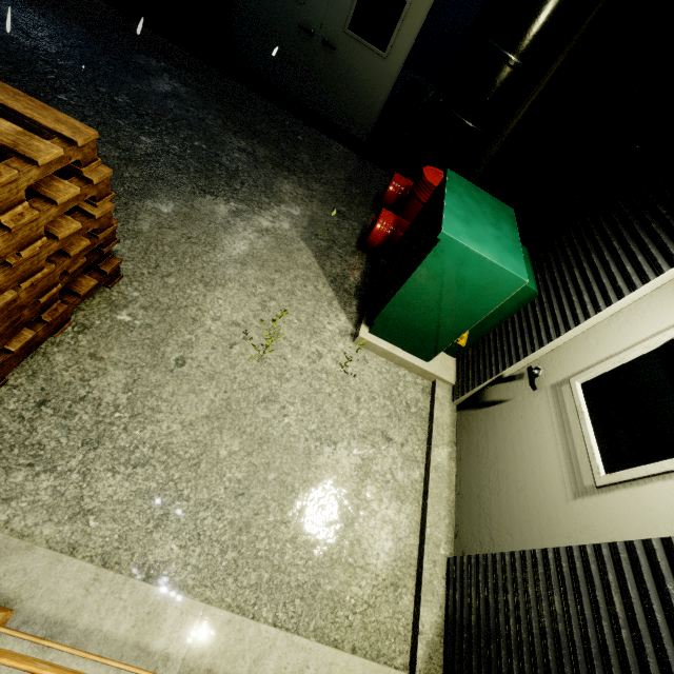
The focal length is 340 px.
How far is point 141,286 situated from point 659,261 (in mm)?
4038

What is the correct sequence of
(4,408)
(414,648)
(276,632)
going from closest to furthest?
(276,632) < (4,408) < (414,648)

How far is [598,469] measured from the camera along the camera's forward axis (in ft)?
6.72

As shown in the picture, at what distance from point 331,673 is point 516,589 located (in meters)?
1.25

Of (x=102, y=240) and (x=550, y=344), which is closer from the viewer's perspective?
(x=102, y=240)

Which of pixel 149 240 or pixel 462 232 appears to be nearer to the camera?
pixel 462 232

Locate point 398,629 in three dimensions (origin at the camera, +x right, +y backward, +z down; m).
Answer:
(0.44, -2.43, 2.11)

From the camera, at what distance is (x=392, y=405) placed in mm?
3514

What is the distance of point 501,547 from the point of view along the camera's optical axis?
2.43 metres

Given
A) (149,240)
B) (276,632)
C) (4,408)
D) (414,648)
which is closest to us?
(276,632)

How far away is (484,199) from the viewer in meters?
3.47

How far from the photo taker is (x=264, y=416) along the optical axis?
290 cm

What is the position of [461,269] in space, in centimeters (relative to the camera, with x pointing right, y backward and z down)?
(107, -289, -58)

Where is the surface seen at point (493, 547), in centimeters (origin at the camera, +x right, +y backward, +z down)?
(116, -249, 155)

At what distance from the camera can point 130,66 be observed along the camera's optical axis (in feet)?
16.4

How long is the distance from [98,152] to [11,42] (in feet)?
7.11

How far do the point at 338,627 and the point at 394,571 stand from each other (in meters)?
0.57

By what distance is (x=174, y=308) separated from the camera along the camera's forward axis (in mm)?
3115

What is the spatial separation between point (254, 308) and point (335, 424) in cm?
144

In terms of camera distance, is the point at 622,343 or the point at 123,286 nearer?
the point at 622,343

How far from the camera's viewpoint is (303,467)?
279cm

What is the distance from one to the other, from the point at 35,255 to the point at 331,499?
8.62ft

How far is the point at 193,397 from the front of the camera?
2.74 meters
